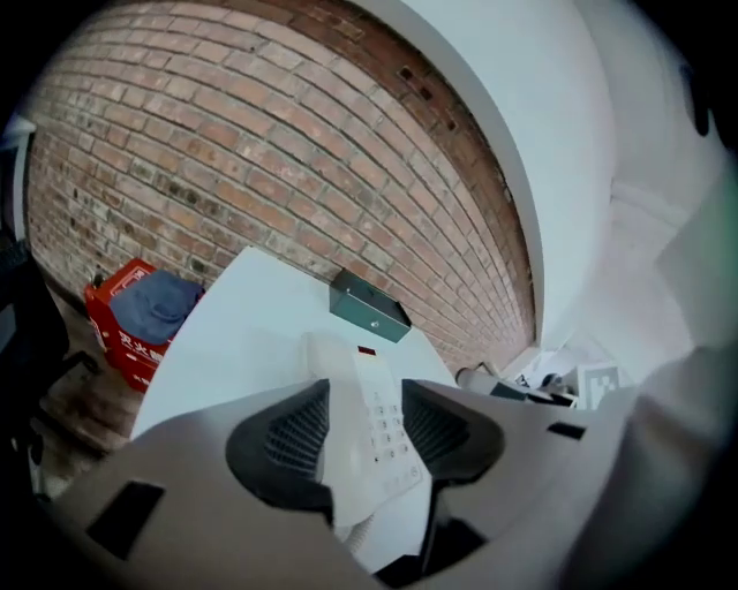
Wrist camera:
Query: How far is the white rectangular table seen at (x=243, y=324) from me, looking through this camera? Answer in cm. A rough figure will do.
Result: It's roughly 24cm from the lens.
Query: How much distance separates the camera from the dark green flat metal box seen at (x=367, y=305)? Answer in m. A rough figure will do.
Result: It's 0.44m away.
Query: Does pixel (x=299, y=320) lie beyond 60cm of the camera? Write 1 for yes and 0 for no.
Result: 0
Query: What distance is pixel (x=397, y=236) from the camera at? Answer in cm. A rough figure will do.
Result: 53cm, roughly.
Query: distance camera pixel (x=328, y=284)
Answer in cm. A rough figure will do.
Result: 54cm.
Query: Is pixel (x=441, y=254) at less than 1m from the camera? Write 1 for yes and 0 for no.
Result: 1
